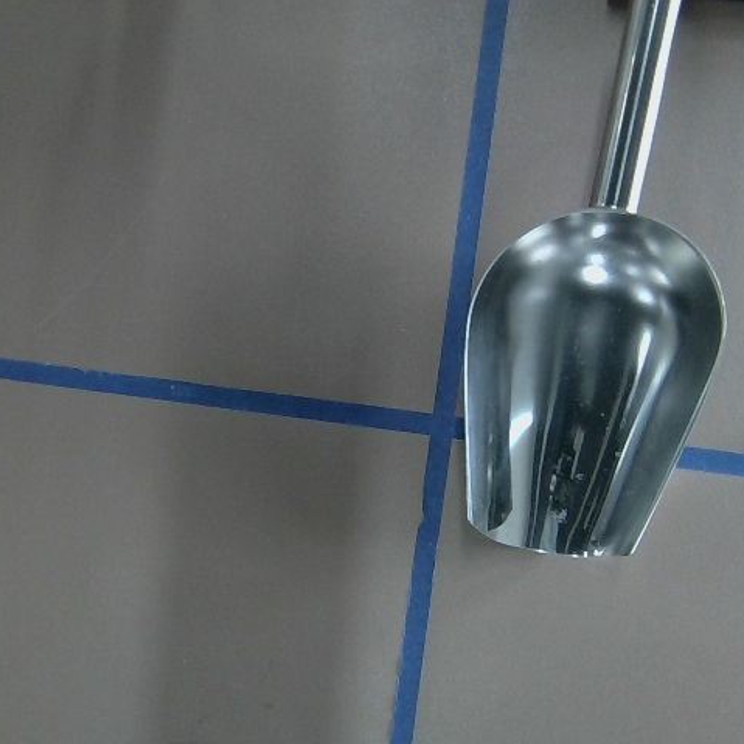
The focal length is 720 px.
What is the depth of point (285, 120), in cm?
33.3
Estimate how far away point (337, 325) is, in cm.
33.0
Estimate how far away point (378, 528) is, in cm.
32.8
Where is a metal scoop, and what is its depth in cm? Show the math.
Location: (591, 403)
Opposite edges: (508, 247), (724, 310)
Size in the image = √((724 - 508)² + (310 - 247)²) = 225 px
Actual size ≈ 8.5 cm
Distance from the camera = focal length · actual size / size in the image = 720 · 8.5 / 225 = 27.2 cm
